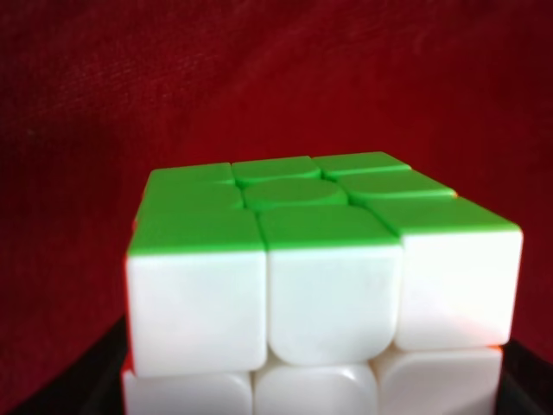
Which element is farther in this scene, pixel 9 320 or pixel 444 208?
pixel 9 320

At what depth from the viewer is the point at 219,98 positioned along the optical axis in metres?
0.236

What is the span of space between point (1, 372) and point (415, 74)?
23.4 centimetres

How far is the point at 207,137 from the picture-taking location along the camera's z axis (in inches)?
9.37

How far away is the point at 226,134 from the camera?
23.9 cm

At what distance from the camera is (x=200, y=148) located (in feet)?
0.782

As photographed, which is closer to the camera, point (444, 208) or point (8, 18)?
point (444, 208)

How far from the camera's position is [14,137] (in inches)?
9.09

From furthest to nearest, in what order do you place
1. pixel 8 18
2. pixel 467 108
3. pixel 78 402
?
pixel 467 108
pixel 8 18
pixel 78 402

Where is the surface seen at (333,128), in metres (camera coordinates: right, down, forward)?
(0.025, -0.037, 0.242)

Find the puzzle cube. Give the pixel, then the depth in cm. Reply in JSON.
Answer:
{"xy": [320, 277], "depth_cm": 7.0}

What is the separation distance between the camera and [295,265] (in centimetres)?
6.9

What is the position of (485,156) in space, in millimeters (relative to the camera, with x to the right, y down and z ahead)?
(97, -25, 250)

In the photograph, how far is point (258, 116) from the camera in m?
0.239

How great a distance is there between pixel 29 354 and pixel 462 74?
0.237 m

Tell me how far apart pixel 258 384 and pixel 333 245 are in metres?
0.023

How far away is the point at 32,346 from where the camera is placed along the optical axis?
245 millimetres
